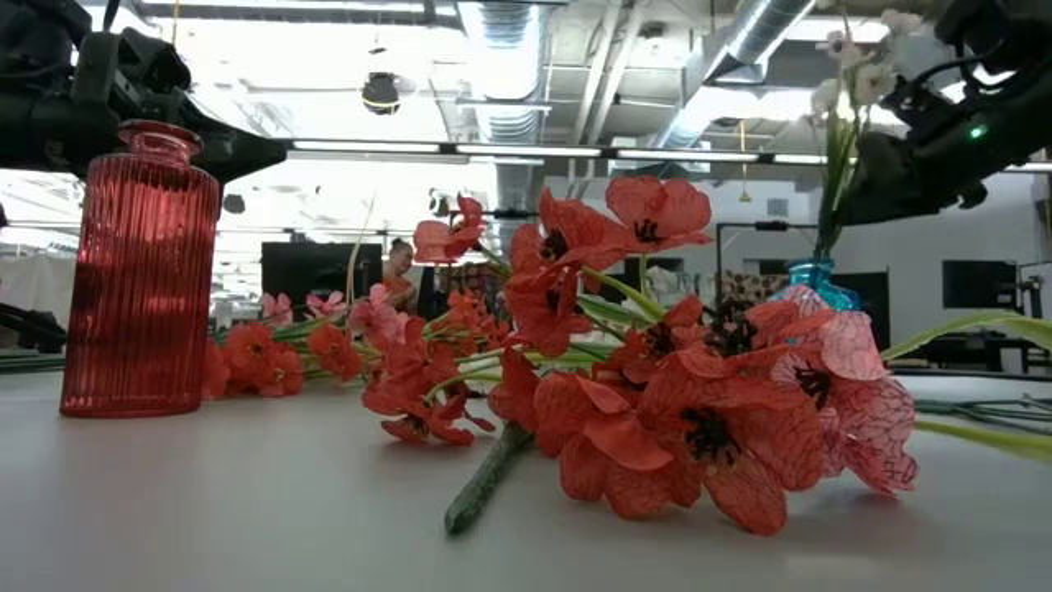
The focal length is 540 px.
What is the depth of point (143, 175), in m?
0.403
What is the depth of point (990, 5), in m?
0.406
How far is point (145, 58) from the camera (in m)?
0.355
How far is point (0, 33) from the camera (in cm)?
37.2
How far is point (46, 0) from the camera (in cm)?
38.8
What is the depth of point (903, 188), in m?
0.420
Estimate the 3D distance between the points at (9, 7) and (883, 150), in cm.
65.4
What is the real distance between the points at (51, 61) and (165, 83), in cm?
6.9
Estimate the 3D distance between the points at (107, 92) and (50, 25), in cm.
14.0
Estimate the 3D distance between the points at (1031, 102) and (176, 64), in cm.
65.7
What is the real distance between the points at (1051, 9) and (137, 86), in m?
0.666
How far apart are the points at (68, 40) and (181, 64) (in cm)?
7.3
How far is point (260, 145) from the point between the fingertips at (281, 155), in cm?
1.6
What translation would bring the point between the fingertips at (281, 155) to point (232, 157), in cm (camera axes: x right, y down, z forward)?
-2.8, 0.7, -2.1
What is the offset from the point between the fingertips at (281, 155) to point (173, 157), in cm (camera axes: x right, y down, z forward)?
-5.7, 1.3, -4.4
